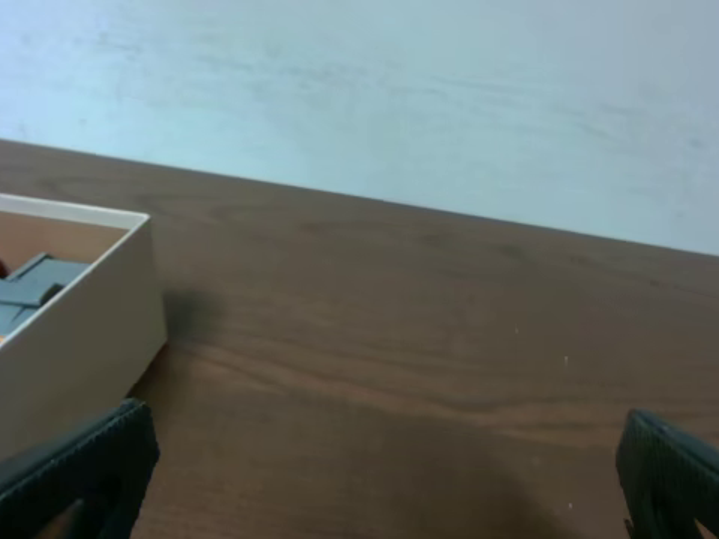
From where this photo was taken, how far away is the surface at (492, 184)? 57.5 cm
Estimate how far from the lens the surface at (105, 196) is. 54.6 cm
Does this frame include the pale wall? yes
